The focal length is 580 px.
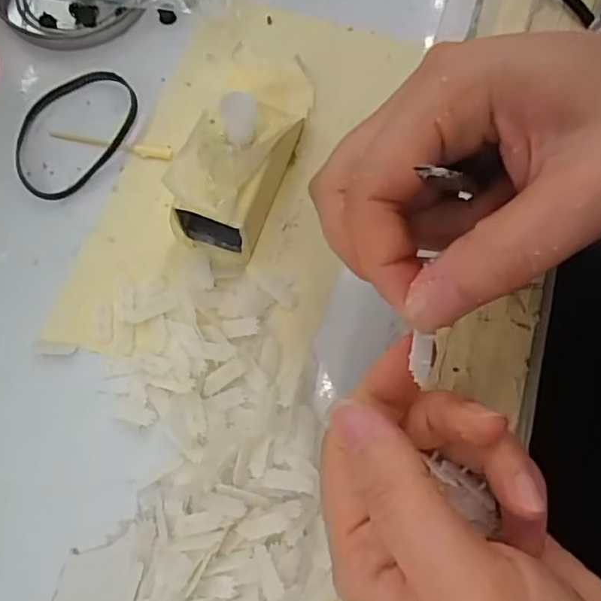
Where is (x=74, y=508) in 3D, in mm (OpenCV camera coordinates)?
(-86, 79, 214)

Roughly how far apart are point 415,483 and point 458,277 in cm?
5.5

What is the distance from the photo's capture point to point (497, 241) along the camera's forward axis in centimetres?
15.2

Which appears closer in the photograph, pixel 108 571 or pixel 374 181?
pixel 374 181

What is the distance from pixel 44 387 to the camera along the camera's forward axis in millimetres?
230

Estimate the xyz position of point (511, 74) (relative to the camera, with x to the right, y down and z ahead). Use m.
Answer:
(0.054, -0.058, 0.153)

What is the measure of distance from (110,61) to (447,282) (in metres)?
0.220

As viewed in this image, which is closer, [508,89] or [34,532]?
[508,89]

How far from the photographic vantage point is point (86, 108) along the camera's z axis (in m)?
0.280

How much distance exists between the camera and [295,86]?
24.3 centimetres

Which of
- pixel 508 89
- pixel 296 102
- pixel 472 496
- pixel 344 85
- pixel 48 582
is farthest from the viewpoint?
pixel 344 85

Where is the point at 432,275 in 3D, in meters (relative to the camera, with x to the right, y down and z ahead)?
(0.036, -0.007, 0.158)

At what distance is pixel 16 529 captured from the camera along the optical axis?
8.33 inches

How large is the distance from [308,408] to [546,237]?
113 mm

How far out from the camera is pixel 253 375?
230mm

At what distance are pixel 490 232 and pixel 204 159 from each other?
123 millimetres

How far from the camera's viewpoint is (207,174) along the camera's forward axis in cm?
22.9

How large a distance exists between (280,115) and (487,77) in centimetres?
10.4

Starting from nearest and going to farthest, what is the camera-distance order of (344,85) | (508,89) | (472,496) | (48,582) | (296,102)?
1. (508,89)
2. (472,496)
3. (48,582)
4. (296,102)
5. (344,85)

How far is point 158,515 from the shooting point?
0.213 metres

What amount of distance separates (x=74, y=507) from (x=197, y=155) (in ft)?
0.472

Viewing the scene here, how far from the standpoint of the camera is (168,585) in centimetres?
20.0

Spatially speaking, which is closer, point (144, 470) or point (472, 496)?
point (472, 496)
